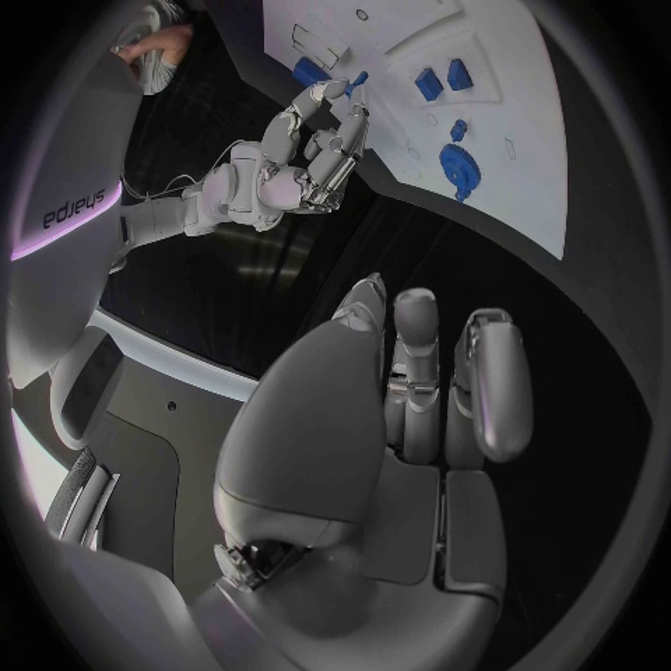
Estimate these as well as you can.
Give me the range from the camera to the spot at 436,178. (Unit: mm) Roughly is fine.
251 millimetres
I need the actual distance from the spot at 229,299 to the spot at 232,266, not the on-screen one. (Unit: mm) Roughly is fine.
189 millimetres
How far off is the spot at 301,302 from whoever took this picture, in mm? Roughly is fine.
1043 millimetres
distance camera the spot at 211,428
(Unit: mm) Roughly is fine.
1019 millimetres
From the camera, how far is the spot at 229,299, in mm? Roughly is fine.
989 millimetres
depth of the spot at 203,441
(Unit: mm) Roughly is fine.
946 millimetres
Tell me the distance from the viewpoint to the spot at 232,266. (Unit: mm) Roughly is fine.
865 millimetres
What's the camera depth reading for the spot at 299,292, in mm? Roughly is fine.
1004 millimetres
